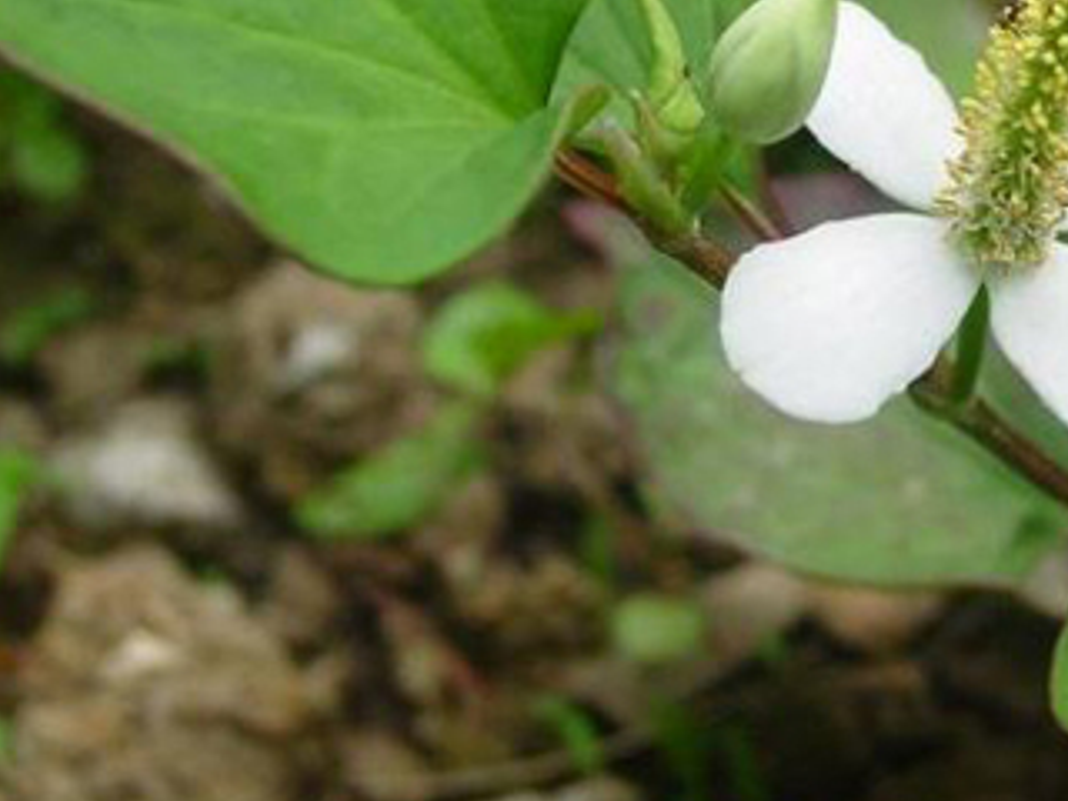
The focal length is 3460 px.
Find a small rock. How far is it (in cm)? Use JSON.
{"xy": [145, 475], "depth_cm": 24.0}
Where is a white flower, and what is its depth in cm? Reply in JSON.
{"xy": [1042, 312], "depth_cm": 16.8}
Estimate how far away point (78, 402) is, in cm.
25.0
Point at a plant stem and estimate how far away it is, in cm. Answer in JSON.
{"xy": [922, 392], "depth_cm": 17.6}
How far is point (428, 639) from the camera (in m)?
0.236
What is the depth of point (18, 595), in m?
0.236
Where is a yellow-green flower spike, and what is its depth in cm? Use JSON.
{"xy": [1036, 111], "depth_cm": 16.3}
